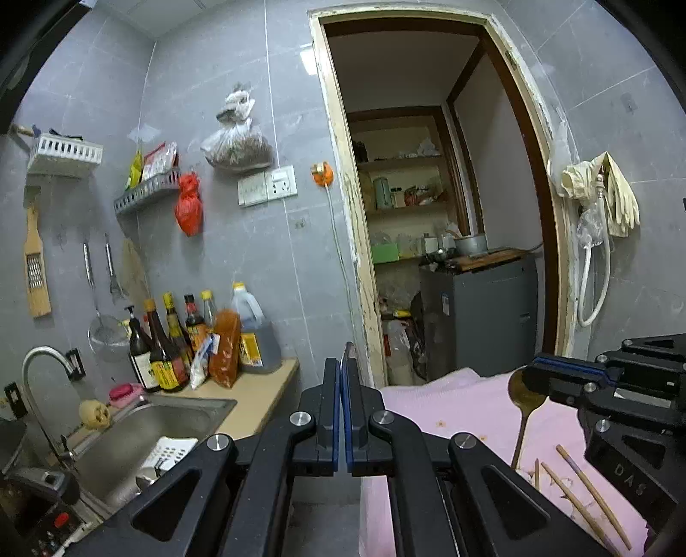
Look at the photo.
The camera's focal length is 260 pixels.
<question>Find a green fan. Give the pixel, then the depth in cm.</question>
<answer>Green fan not visible</answer>
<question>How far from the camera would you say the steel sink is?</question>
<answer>~50.1 centimetres</answer>
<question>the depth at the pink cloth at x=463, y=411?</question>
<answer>~38.1 centimetres</answer>
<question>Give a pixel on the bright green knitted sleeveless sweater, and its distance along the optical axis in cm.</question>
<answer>Not in the image</answer>
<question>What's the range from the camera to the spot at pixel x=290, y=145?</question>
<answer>~64.2 centimetres</answer>
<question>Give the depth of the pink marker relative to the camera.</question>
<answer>Not in view</answer>
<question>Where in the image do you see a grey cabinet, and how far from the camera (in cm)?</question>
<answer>x=485, y=312, 103.8 centimetres</answer>
